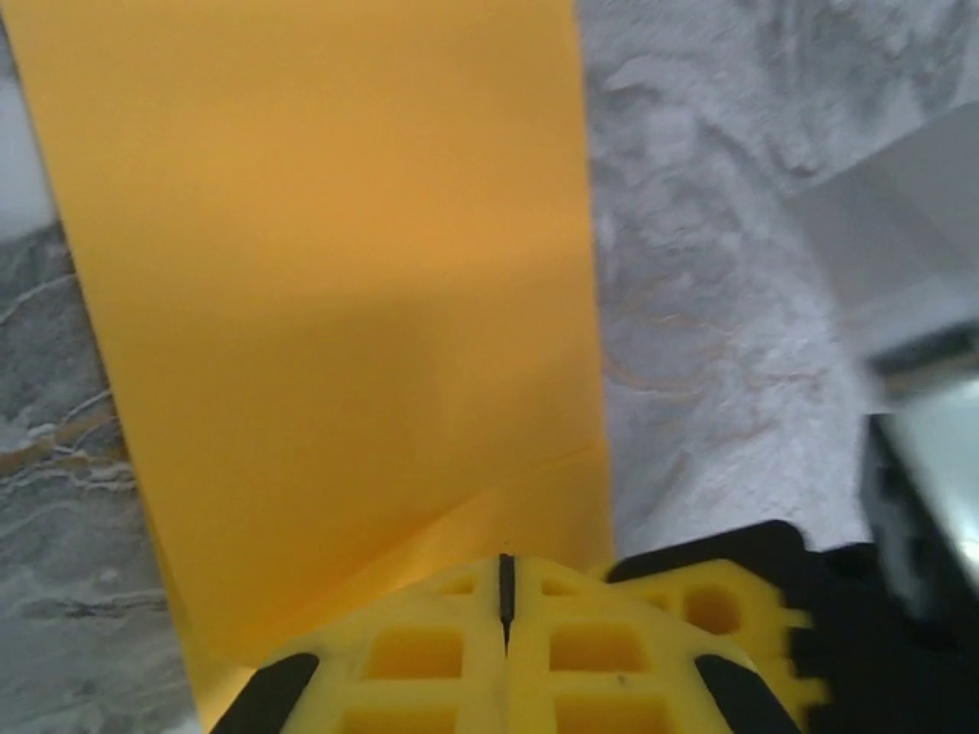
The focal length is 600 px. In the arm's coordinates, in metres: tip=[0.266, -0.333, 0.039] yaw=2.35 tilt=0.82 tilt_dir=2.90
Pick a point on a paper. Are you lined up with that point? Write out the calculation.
Paper: pixel (338, 276)
Where the gripper would land if it went straight down: (419, 553)
Offset right in the picture ~ -0.016 m
Offset up in the picture ~ 0.049 m
Picture right, in the arm's axes = (cos(yaw), sin(yaw)) = (cos(2.35), sin(2.35)) = (-0.703, 0.711)
Picture up, in the arm's axes = (-sin(yaw), cos(yaw)) = (-0.711, -0.703)
Move = offset right * picture right + offset up * picture up = -0.016 * (-0.703, 0.711) + 0.049 * (-0.711, -0.703) = (-0.024, -0.046) m
Target = tip + move = (0.266, -0.333) + (-0.024, -0.046) = (0.242, -0.379) m
Length of the move = sqrt((-0.024)**2 + (-0.046)**2) = 0.052 m
Lined up (within 0.02 m)? 0.052 >= 0.02, so no
